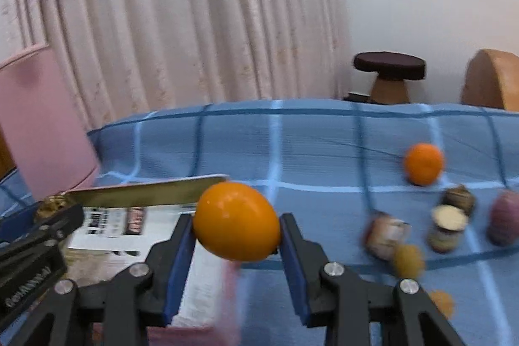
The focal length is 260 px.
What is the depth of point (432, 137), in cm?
25.0
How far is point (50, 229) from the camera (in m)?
0.123
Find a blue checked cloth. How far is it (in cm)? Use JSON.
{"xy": [325, 161], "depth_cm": 29.2}
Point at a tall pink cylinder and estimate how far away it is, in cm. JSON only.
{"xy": [43, 132], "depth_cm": 28.8}
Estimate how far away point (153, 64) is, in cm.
106.1
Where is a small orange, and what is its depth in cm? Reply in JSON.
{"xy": [236, 224], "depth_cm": 10.3}
